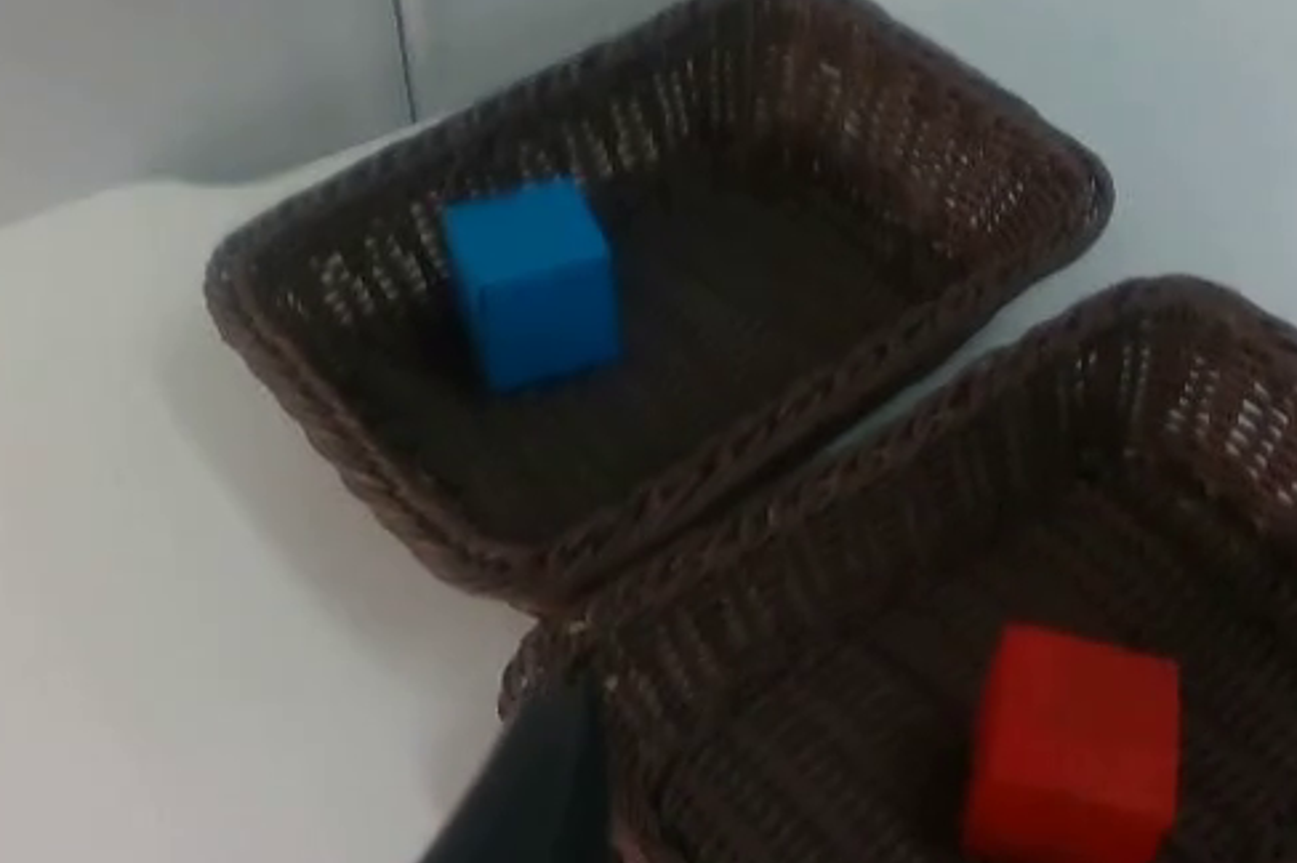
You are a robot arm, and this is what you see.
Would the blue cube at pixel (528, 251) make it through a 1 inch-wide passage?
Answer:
no
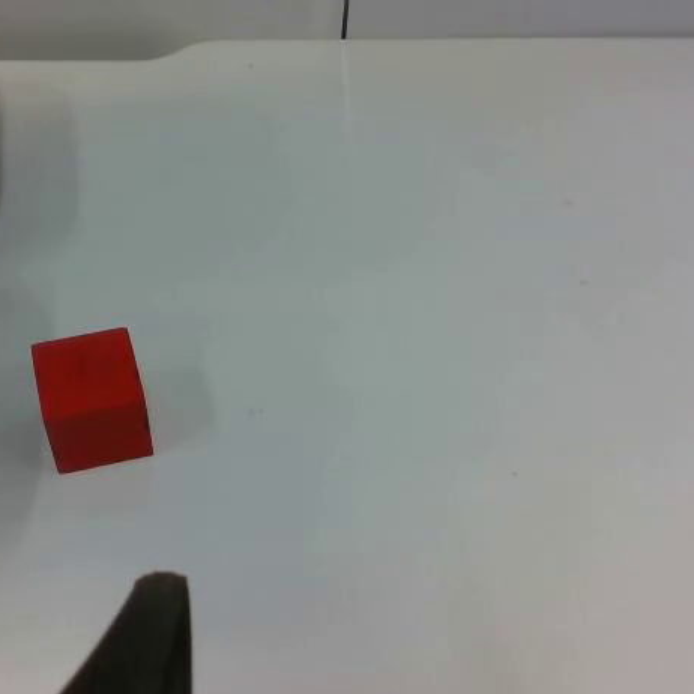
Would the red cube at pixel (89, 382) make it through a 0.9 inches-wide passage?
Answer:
no
